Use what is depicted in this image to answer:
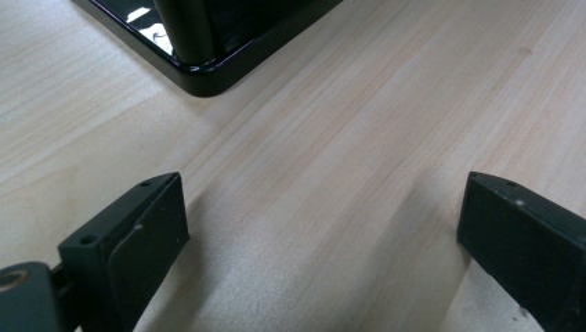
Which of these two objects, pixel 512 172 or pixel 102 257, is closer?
pixel 102 257

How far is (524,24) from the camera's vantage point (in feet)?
0.49

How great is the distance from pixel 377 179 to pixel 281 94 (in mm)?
53

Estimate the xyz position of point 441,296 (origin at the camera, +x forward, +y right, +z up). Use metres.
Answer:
(0.091, 0.045, -0.040)

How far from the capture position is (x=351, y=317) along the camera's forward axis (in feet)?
0.29

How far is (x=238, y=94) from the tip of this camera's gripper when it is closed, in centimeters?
5.1

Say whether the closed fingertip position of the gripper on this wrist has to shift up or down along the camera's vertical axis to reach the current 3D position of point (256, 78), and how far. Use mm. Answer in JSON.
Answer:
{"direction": "up", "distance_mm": 45}

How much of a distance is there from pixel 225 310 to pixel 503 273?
0.07 meters

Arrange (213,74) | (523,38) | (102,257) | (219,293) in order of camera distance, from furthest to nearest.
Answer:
(523,38) → (213,74) → (219,293) → (102,257)

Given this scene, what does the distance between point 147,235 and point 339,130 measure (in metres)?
0.08

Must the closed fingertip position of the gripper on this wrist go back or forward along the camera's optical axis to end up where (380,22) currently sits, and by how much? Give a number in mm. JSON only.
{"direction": "forward", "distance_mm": 33}

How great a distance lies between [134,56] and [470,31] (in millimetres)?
160

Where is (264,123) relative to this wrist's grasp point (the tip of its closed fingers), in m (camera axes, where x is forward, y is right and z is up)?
(0.006, -0.021, 0.024)

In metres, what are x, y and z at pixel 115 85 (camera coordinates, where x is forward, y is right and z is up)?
(0.127, -0.076, 0.035)

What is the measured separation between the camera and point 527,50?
0.457 feet

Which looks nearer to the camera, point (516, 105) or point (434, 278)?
point (434, 278)

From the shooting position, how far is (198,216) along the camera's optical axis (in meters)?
0.10

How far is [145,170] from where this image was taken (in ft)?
0.36

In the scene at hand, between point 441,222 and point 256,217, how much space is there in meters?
0.06

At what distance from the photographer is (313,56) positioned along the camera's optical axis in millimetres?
136

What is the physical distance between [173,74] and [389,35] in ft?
0.33

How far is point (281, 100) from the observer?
0.409ft

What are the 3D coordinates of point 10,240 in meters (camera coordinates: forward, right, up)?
(0.098, -0.093, -0.024)

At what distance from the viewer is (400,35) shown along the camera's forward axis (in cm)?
14.3

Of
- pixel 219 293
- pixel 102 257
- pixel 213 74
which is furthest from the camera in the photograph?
pixel 213 74

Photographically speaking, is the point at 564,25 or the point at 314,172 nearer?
the point at 314,172

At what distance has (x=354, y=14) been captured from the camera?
0.15 m
